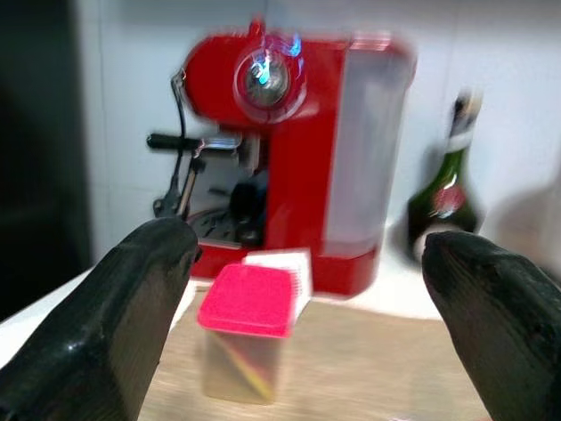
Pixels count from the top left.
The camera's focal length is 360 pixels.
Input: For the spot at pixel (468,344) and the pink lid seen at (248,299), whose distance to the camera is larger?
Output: It's the pink lid seen at (248,299).
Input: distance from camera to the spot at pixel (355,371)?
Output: The depth is 29.1 cm.
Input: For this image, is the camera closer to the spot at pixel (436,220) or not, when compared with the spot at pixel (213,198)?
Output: yes
